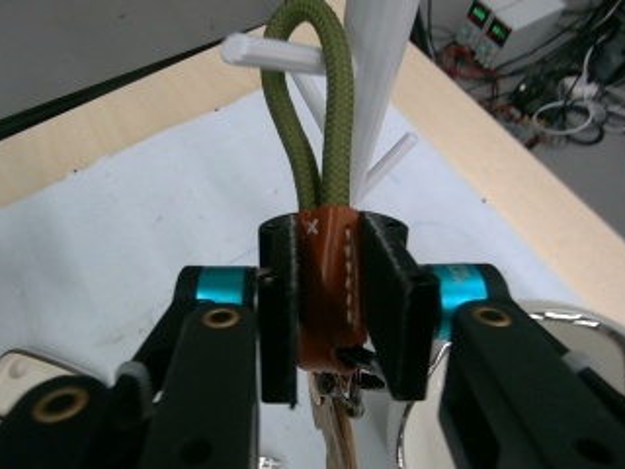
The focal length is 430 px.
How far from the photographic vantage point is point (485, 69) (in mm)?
1297

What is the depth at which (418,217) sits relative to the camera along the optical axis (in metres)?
0.329

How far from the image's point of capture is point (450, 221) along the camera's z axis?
1.082 feet

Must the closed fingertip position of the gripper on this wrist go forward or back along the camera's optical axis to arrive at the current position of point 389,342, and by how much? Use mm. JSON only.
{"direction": "back", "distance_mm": 29}

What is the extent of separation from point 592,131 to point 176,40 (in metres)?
1.241

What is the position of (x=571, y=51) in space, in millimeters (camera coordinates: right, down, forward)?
(746, -528, 1269)

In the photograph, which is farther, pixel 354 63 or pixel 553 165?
pixel 553 165

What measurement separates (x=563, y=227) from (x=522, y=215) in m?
0.033

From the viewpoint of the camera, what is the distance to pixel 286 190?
333 mm

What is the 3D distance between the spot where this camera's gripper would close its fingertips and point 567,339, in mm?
141

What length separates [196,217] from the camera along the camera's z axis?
31.8cm

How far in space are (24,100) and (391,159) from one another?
52.17 inches

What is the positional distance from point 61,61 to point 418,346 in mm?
1500

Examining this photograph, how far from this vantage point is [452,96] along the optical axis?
1.344 feet

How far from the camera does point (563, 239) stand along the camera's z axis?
0.350 metres

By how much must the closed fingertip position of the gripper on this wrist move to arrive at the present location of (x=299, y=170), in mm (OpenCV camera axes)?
(-5, -25, 11)

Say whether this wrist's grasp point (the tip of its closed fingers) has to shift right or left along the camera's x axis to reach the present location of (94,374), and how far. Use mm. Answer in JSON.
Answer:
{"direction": "left", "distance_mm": 142}

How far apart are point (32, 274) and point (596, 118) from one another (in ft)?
4.539

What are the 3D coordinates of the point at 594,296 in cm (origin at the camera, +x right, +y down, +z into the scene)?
(20.9, 4.6, 32.8)

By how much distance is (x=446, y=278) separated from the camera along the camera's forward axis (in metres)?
0.084

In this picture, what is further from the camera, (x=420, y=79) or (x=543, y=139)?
(x=543, y=139)

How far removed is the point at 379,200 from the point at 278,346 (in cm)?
26.6

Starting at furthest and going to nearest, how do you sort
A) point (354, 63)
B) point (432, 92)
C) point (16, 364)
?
point (432, 92)
point (16, 364)
point (354, 63)

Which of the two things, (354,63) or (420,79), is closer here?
(354,63)

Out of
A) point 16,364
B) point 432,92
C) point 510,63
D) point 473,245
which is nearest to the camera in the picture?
point 16,364

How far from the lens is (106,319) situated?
281 mm

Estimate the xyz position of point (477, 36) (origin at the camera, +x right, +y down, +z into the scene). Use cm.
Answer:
(48.2, -58.2, 127.2)
